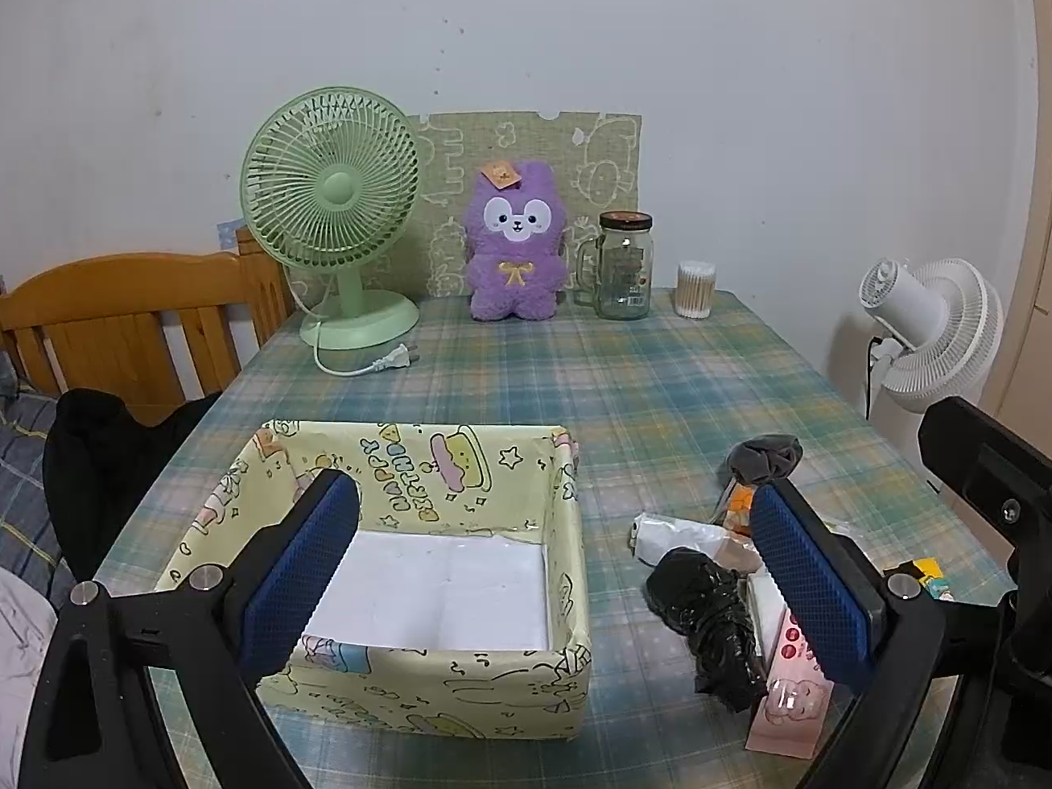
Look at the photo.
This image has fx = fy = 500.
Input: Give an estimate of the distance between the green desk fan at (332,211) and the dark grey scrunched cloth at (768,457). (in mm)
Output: Approx. 479 mm
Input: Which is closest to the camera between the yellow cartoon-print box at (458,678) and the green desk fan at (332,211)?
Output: The yellow cartoon-print box
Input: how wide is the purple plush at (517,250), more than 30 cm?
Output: No
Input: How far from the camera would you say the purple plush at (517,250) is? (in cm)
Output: Approx. 65 cm
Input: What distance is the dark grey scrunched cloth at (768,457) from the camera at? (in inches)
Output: Approx. 13 in
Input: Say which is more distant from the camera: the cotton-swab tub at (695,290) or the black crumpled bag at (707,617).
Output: The cotton-swab tub
